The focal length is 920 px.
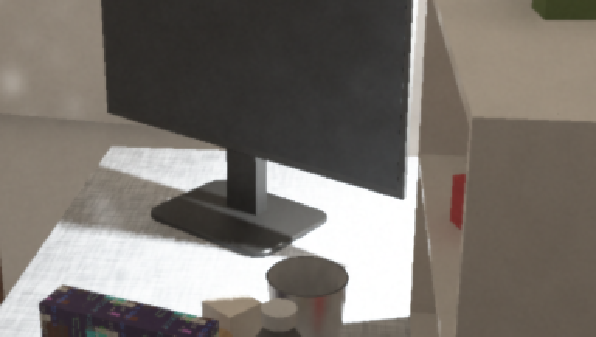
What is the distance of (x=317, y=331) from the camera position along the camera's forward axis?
36.76 inches

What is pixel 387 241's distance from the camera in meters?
1.282

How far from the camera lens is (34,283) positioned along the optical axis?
1.153 m

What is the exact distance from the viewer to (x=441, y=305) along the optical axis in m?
0.722

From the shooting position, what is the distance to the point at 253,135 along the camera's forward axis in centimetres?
126.9

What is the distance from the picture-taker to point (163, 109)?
1364mm

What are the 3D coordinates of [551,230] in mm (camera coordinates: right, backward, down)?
(146, -550, 35)

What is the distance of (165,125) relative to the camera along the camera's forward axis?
1.373 metres

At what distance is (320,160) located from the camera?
47.65 inches

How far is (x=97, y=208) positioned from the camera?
1.362m
